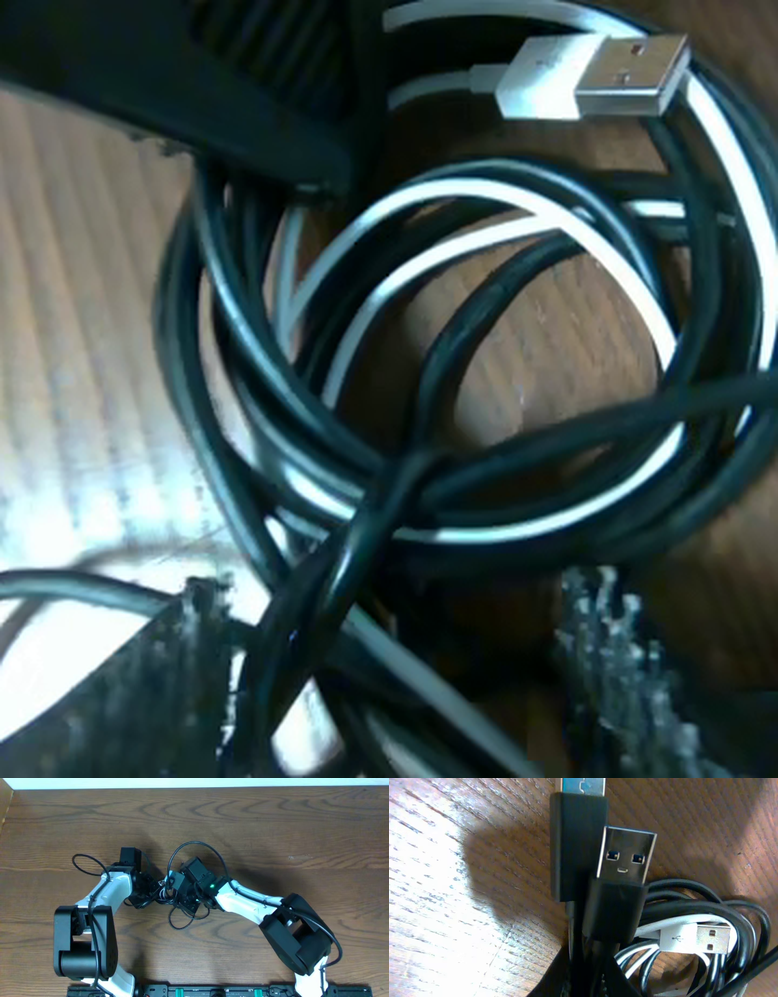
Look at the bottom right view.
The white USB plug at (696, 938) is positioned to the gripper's right.
